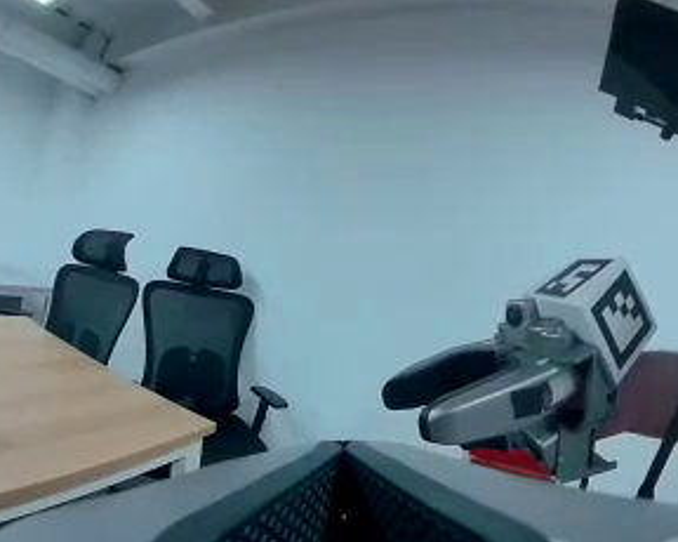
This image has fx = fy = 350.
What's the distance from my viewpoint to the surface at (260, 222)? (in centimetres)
144.3 cm

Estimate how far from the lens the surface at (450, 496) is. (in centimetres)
7.2 cm

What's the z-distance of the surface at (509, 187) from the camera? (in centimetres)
108.5 cm

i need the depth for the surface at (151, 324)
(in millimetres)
1169 mm

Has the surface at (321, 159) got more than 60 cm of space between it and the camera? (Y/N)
Y

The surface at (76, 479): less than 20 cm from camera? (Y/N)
N

